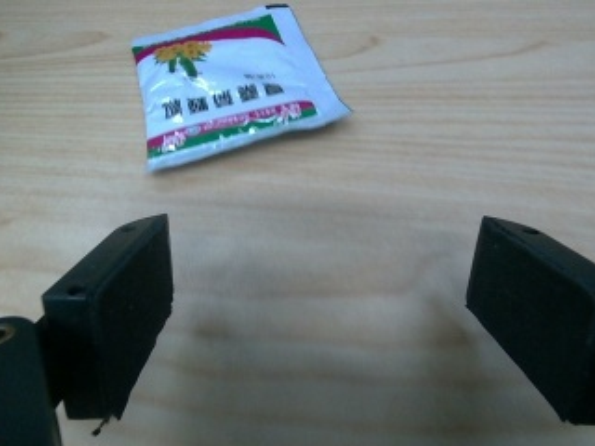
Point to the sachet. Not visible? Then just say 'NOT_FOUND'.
[235, 84]
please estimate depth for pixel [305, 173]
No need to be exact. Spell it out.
fourteen centimetres
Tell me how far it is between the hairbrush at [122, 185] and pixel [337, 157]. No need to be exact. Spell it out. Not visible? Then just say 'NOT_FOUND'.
NOT_FOUND
